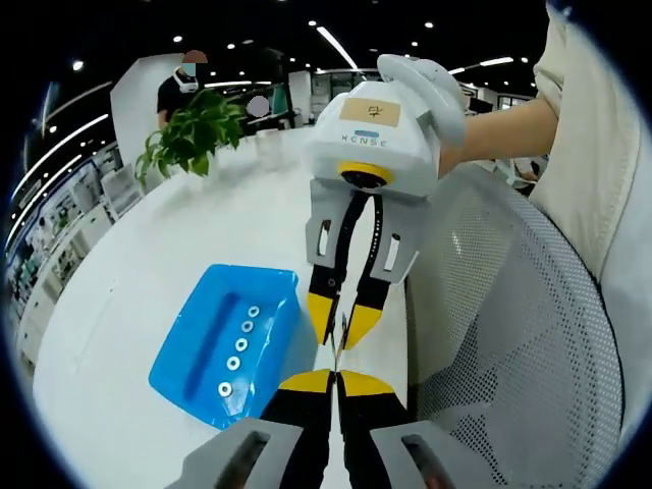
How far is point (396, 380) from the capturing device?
0.599 ft

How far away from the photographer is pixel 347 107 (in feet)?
0.244

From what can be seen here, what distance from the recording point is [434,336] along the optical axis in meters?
0.231

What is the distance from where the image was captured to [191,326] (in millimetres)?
191

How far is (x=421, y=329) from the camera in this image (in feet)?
0.824

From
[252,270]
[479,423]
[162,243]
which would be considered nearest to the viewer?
[479,423]

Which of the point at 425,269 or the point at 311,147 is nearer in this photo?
the point at 311,147

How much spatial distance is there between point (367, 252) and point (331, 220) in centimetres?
17.8

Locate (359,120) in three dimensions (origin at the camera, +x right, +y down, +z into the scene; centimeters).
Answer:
(0.9, -6.0, 7.3)

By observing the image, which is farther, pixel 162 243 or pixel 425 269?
pixel 162 243

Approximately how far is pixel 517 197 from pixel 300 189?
0.452 meters

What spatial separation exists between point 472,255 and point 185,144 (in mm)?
714

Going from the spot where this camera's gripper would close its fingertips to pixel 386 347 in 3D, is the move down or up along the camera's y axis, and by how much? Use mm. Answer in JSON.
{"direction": "down", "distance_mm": 26}

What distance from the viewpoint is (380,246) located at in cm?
14.5

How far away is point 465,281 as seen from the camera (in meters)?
0.224

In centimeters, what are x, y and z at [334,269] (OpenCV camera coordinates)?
(-0.3, 0.2, 15.6)

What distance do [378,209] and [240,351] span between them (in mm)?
201

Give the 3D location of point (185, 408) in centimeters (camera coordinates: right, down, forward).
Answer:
(-12.6, 11.7, 11.5)

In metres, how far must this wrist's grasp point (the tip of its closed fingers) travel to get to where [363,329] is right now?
0.048

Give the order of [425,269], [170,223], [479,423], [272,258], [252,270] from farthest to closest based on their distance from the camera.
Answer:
[170,223] > [272,258] > [425,269] > [252,270] > [479,423]

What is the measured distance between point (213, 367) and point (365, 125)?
0.254m

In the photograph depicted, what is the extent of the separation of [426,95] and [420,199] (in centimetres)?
7.4

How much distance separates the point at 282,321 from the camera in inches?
7.75

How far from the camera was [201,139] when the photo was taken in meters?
0.437

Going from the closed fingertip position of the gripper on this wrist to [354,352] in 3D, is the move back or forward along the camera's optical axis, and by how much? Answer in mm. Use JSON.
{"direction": "forward", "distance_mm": 93}

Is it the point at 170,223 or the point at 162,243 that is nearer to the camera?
the point at 162,243

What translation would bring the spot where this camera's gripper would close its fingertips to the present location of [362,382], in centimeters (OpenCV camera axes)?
(0.8, -0.3, -2.4)
